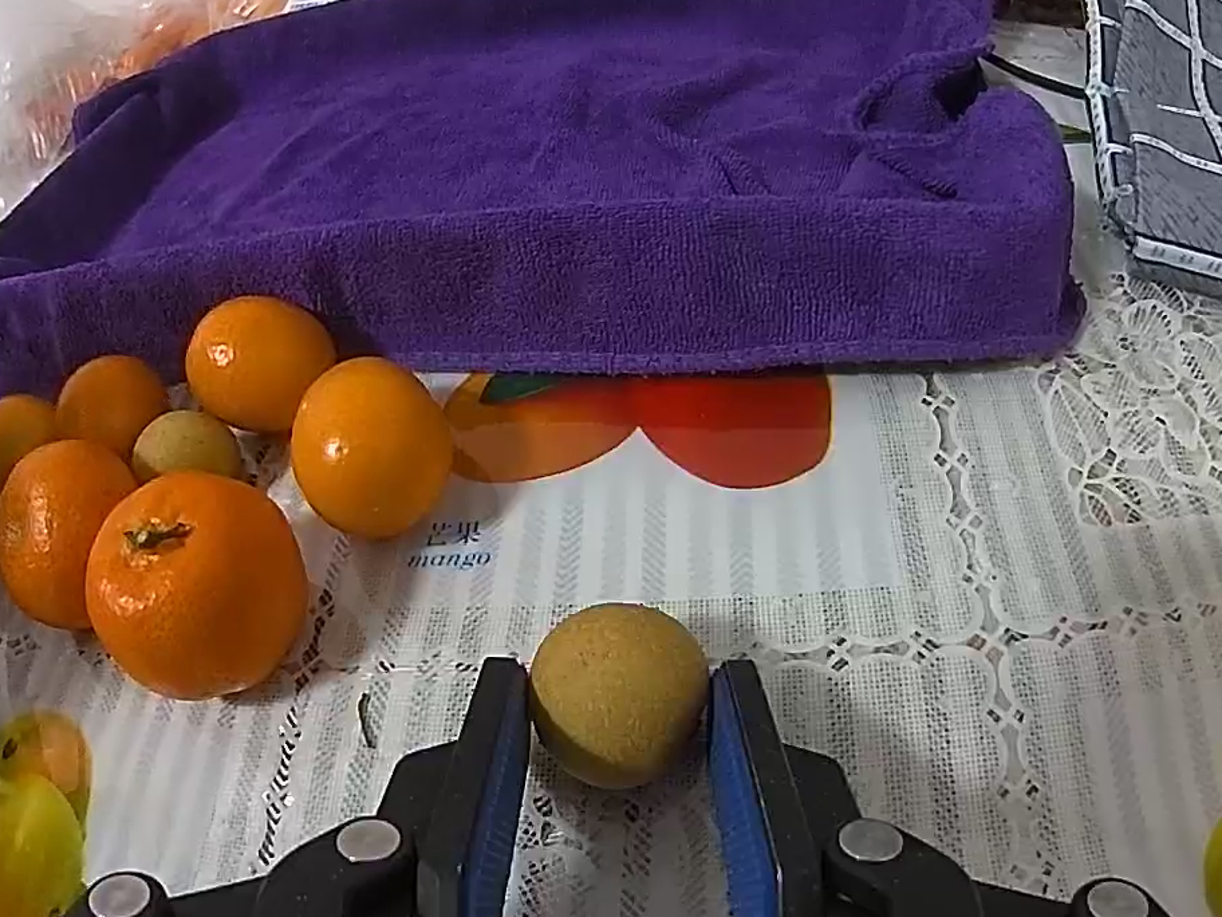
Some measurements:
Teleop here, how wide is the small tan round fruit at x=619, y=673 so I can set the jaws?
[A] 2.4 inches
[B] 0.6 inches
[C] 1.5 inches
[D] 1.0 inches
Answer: D
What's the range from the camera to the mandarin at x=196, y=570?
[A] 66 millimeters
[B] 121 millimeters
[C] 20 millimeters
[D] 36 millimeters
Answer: B
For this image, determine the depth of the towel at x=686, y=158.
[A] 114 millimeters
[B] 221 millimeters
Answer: B
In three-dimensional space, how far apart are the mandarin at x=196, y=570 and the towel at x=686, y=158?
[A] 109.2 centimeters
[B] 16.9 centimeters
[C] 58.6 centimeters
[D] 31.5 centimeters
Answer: B
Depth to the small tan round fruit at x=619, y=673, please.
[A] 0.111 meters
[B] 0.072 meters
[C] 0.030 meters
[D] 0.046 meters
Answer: A
